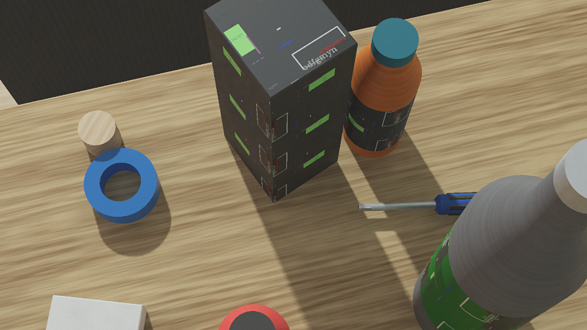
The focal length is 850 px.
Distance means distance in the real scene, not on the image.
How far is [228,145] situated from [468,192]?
196mm

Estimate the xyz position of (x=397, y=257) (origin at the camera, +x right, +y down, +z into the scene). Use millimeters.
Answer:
(81, 72, 663)

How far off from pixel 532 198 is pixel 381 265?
257mm

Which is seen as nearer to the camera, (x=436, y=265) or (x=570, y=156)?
(x=570, y=156)

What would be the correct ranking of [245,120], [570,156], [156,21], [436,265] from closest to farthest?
[570,156], [436,265], [245,120], [156,21]

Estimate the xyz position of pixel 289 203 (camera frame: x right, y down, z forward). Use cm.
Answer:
(-0.3, 3.1, 67.7)

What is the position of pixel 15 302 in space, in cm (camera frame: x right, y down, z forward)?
(-21.1, 10.5, 64.8)

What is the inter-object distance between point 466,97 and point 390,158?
85 millimetres

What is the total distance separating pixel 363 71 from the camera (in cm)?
58.2

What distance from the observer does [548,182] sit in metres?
0.396

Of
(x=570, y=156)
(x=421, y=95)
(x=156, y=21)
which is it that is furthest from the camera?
(x=156, y=21)

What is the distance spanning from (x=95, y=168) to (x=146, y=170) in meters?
0.039

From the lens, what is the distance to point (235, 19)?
50.6cm

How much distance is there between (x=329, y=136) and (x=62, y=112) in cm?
23.2

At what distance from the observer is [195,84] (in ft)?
2.336

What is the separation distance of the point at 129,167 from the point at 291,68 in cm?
23.1

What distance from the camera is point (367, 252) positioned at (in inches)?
26.17

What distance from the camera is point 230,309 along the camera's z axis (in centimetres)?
64.8

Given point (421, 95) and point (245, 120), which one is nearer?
point (245, 120)

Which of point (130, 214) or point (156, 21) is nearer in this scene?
point (130, 214)

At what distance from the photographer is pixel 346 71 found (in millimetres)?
529

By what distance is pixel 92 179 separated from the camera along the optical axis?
66.2 centimetres

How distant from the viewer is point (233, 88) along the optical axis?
1.835ft
